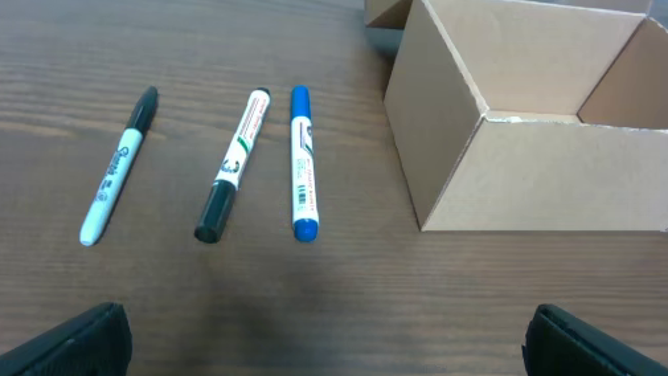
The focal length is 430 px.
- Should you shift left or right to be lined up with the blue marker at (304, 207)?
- Left, I think.
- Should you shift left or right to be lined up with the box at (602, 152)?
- Right, I think.
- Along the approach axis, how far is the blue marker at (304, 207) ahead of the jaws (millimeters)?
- 156 millimeters along the approach axis.
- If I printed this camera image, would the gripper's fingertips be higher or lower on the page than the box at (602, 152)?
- In the camera image, the gripper's fingertips appear lower than the box at (602, 152).
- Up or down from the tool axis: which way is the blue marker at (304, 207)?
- It's down.
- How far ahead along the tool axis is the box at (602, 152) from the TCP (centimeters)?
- About 14.1 centimeters.
